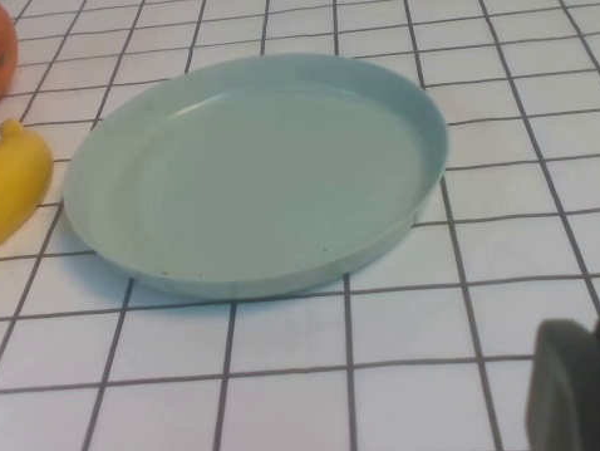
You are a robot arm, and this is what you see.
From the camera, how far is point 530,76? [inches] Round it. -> 17 inches
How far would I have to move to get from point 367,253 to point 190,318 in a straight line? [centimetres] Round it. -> 8 centimetres
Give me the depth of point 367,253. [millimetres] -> 322 millimetres
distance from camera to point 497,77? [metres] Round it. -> 0.44 metres
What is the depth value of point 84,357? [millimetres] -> 315 millimetres
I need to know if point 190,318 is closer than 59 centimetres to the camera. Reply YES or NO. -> YES
